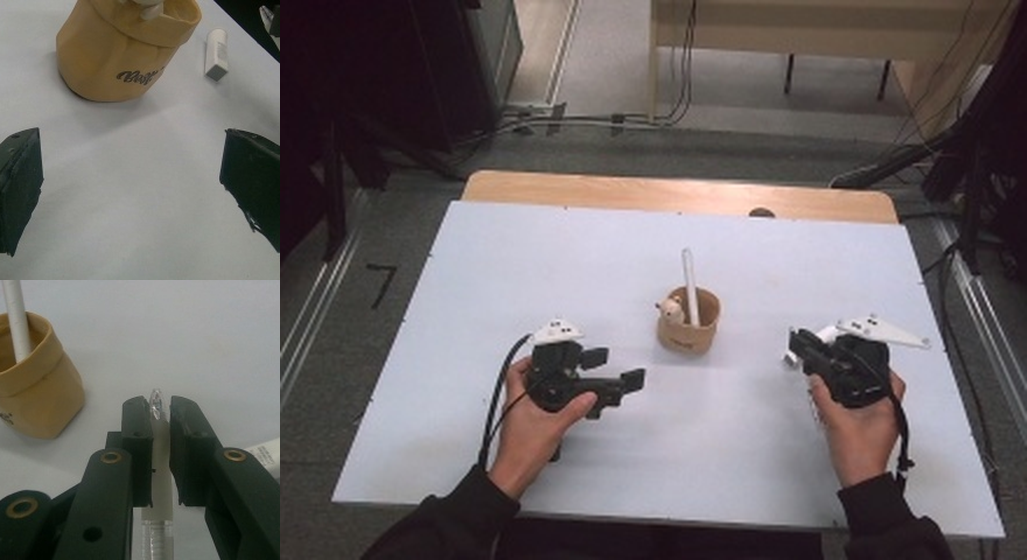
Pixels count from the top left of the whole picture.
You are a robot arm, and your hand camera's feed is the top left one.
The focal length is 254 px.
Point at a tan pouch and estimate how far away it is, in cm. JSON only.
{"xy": [124, 49], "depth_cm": 15.4}
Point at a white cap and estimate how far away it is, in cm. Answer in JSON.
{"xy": [216, 54], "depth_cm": 29.5}
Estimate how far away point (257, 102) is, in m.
0.319
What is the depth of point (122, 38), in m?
0.150
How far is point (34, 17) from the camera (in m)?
0.221
